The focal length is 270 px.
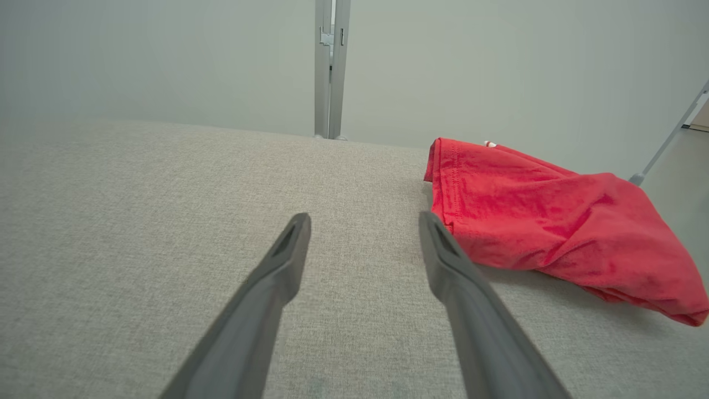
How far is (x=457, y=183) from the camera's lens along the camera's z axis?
0.273m

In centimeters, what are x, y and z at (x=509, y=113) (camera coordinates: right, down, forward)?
(42.6, -22.8, 73.7)

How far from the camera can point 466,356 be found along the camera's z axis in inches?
2.58

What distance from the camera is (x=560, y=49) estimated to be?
649mm

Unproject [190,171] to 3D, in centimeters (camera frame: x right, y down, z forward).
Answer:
(-18.6, -3.0, 30.9)

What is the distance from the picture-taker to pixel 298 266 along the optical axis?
0.294ft

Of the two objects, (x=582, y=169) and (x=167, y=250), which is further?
(x=582, y=169)

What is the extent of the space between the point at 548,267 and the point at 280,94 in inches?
27.17

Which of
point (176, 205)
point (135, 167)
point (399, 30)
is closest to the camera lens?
point (176, 205)

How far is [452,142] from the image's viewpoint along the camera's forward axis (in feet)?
0.902

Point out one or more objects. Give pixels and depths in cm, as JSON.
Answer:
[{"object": "garment", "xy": [543, 221], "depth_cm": 22.6}]

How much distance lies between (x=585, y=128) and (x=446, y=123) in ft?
1.307

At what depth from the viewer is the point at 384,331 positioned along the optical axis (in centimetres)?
18.5

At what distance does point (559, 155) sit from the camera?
2.627 ft

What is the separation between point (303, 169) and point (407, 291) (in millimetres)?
199

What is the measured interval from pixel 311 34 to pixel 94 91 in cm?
61.0

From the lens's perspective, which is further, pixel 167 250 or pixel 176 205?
pixel 176 205

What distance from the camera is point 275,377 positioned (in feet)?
0.518
